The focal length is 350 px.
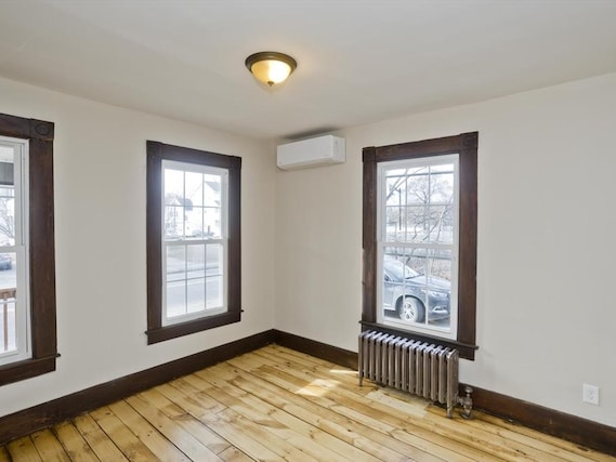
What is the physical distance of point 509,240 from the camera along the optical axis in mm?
2817

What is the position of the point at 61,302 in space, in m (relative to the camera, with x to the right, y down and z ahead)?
(-1.94, 0.56, 2.75)

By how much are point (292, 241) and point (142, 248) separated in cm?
172

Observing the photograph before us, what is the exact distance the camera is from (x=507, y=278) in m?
2.83

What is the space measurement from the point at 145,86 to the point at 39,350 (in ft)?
6.97

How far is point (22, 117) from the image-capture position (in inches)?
99.5

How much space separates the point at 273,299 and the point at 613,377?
10.8 feet

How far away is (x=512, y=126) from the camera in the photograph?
9.13 feet

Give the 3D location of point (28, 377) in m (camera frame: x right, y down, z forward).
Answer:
(-2.05, 1.07, 2.56)

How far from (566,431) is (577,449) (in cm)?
12

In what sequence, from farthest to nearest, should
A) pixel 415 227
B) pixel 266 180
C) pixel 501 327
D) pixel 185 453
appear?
pixel 266 180
pixel 415 227
pixel 501 327
pixel 185 453

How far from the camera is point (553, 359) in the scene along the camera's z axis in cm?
263

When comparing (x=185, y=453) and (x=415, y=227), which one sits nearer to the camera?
(x=185, y=453)

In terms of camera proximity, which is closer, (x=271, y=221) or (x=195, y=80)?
(x=195, y=80)

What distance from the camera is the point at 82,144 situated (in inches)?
112

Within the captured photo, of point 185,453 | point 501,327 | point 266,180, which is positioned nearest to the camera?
point 185,453

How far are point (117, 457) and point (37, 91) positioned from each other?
2659 millimetres

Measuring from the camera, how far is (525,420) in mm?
2711

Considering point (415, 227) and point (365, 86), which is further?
point (415, 227)

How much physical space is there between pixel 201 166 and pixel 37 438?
2.62 metres

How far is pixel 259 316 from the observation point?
14.4 feet

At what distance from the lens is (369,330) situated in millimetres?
3601

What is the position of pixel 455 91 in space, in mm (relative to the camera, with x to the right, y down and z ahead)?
(1128, -1071, 2725)
